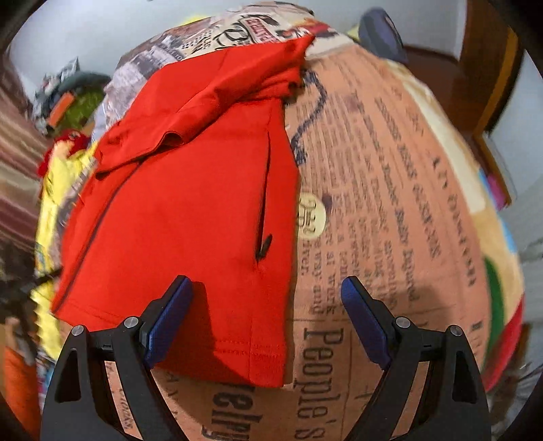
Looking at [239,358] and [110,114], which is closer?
[239,358]

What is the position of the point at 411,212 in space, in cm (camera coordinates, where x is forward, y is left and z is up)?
(12.3, -10.5, 0.8)

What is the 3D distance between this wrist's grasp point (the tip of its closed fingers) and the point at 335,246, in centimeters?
5.1

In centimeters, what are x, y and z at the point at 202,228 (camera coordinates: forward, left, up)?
(14.3, 4.5, -0.3)

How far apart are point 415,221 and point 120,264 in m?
0.22

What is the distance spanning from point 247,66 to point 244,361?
30.0 cm

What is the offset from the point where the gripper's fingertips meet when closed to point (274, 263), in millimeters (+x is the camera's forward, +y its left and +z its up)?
(0, -5, 12)

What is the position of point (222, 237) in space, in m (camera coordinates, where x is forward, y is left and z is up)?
(0.137, 0.029, -0.009)

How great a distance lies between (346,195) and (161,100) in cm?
29.3

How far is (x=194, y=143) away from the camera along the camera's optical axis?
0.20 meters

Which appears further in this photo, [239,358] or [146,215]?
[146,215]

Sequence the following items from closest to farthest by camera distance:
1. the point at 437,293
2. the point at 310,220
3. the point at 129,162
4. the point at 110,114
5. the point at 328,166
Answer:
the point at 437,293, the point at 310,220, the point at 328,166, the point at 129,162, the point at 110,114

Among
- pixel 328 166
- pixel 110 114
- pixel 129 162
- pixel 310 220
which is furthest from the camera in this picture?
pixel 110 114

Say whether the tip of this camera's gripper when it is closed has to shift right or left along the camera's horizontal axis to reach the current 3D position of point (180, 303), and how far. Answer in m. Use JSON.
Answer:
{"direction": "left", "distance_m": 0.045}

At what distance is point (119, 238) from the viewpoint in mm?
151

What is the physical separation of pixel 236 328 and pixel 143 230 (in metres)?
0.11

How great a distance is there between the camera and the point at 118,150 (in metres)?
0.25

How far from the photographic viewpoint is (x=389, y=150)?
0.15 meters

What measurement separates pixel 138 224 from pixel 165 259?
4.8 centimetres

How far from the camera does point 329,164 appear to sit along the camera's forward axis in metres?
0.17

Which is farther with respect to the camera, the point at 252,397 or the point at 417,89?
the point at 417,89

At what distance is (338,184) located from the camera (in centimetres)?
15.6

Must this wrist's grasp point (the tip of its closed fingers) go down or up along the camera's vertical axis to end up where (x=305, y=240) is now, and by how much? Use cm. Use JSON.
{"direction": "up", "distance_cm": 2.5}

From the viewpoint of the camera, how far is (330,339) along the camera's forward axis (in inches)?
4.05

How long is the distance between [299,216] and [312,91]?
187 millimetres

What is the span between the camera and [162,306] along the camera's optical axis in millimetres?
82

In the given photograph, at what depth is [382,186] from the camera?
0.460 feet
